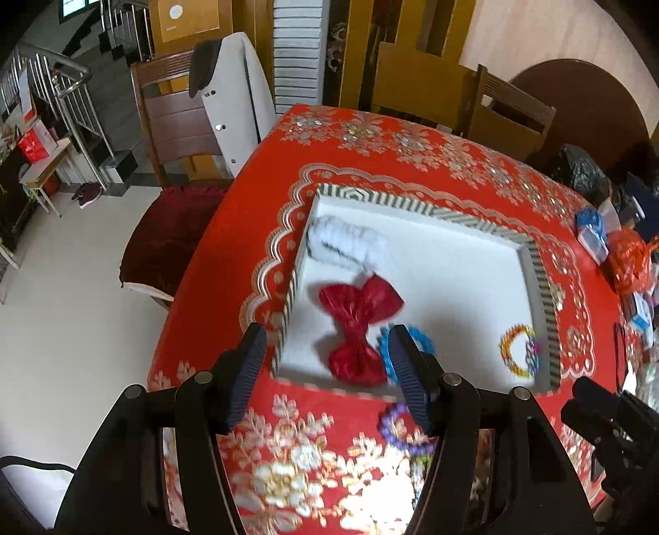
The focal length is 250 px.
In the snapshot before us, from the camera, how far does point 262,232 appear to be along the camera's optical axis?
0.30 metres

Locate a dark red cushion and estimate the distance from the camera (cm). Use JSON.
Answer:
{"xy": [165, 243], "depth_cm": 65.1}

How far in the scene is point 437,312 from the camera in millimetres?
259

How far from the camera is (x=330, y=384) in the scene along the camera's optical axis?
21.4cm

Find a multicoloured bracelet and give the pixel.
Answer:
(519, 350)

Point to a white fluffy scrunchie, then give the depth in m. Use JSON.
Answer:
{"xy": [346, 243], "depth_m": 0.255}

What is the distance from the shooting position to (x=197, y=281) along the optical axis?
0.857 feet

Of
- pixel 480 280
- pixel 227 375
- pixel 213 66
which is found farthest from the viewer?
pixel 213 66

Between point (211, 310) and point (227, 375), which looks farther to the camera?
point (211, 310)

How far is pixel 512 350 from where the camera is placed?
23.7 cm

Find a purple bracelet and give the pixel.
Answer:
(398, 428)

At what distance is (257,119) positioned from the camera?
2.176 ft

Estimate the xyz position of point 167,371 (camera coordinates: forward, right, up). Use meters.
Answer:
(0.208, -0.163, -0.104)

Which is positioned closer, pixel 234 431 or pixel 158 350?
pixel 234 431

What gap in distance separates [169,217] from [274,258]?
63.5 cm

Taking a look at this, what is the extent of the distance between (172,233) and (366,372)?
0.71 metres

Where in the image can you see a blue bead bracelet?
(424, 342)

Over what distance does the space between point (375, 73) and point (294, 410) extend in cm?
99.8

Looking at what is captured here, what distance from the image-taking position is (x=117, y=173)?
1.31m

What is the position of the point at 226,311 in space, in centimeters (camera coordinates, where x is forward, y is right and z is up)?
(24.7, -10.4, -4.4)

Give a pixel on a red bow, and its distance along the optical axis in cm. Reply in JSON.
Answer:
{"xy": [358, 325], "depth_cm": 22.9}

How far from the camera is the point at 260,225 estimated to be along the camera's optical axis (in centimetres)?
30.6

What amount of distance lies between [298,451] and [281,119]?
0.55 meters
